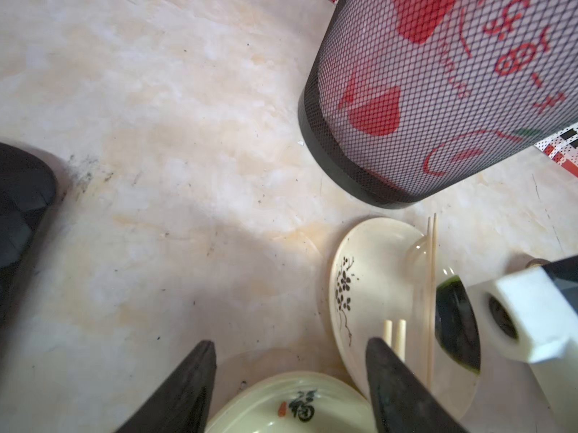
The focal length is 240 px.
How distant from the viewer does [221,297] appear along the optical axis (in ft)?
0.540

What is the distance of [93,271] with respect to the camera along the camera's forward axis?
14.4 centimetres

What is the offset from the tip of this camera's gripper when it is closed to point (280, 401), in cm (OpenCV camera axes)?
(-0.6, 5.2, 4.8)

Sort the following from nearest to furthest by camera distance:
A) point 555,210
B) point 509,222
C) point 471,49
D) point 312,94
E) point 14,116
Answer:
point 471,49 < point 14,116 < point 312,94 < point 509,222 < point 555,210

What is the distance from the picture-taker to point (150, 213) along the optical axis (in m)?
0.169

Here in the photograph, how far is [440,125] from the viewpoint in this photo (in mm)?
167

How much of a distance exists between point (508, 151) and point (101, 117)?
304mm

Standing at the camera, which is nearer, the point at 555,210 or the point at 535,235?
the point at 535,235

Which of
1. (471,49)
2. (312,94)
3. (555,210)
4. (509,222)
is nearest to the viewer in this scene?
(471,49)

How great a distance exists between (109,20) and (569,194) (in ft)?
2.526

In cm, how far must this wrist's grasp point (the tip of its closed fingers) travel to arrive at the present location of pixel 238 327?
7.6

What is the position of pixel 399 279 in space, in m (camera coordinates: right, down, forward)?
(0.101, 0.054, 0.223)

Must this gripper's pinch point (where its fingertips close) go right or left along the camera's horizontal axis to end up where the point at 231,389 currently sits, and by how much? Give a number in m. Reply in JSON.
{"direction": "left", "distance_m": 0.035}

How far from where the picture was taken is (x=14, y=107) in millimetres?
162

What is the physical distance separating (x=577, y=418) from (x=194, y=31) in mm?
374

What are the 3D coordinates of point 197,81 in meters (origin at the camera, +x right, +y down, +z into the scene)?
(-0.086, -0.120, 0.230)

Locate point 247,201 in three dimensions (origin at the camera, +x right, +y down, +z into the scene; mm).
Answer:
(-33, -12, 201)

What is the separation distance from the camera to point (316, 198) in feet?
0.753

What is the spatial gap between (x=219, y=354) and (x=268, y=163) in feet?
0.482

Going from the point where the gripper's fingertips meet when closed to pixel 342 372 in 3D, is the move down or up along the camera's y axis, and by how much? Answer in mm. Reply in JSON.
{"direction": "down", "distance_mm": 54}

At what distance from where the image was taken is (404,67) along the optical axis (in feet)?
0.511

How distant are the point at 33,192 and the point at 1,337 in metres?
0.068

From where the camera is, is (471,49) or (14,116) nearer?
(471,49)

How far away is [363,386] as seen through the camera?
0.163 meters

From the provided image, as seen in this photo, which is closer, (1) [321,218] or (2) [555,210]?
(1) [321,218]

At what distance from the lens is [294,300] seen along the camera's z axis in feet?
0.597

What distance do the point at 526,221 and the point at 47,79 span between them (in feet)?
1.893
